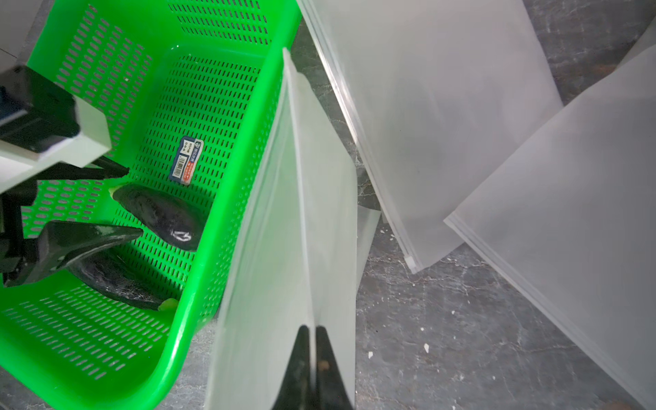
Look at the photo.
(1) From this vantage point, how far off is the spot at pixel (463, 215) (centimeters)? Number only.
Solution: 18.9
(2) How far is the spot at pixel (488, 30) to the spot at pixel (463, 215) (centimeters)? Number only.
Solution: 13.6
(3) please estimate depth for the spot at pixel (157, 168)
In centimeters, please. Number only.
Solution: 28.9
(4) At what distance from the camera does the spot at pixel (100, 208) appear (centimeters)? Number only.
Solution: 29.1
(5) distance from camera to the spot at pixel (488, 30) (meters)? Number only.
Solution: 0.180
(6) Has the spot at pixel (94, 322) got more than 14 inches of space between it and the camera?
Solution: nope
